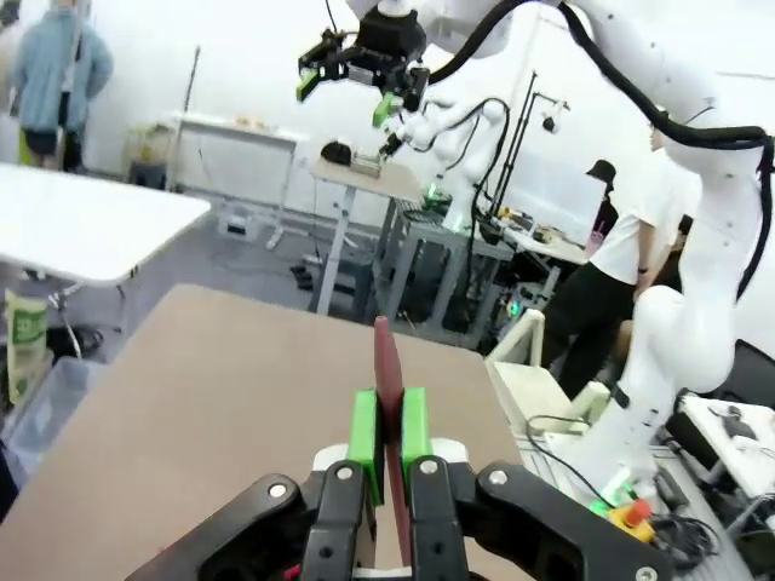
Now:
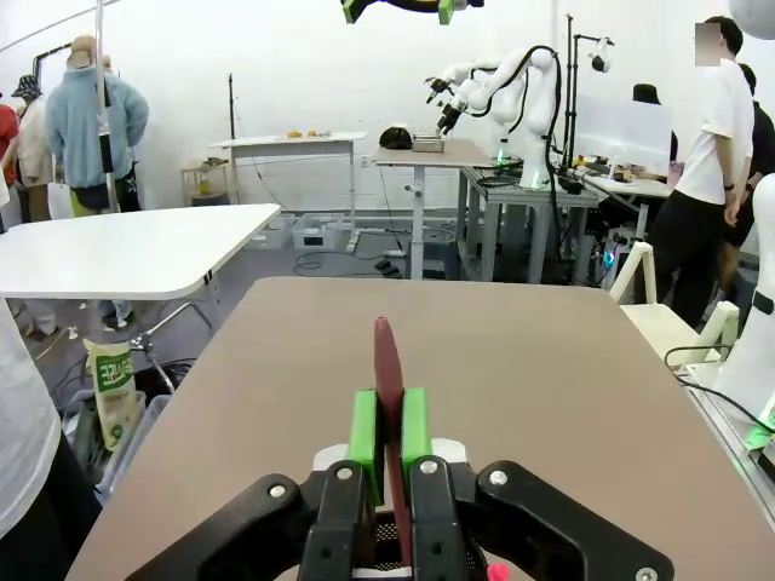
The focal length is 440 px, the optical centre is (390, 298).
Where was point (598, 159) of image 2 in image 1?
[523, 215]
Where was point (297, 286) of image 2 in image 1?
[213, 300]
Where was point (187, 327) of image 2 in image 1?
[100, 291]
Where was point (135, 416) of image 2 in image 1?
[39, 374]
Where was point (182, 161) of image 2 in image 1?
[131, 119]
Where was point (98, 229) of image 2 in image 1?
[41, 188]
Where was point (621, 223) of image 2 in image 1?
[532, 278]
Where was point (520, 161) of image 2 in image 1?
[449, 199]
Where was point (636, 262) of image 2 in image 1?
[525, 328]
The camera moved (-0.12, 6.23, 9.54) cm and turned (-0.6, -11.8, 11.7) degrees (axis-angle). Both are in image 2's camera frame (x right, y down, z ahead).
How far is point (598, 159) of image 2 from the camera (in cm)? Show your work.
Match in image 1: (523, 215)
Lens distortion: too large to triangulate
Depth: about 224.8 cm
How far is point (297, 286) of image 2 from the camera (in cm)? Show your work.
Match in image 1: (213, 300)
Lens distortion: too large to triangulate
Depth: about 69.6 cm
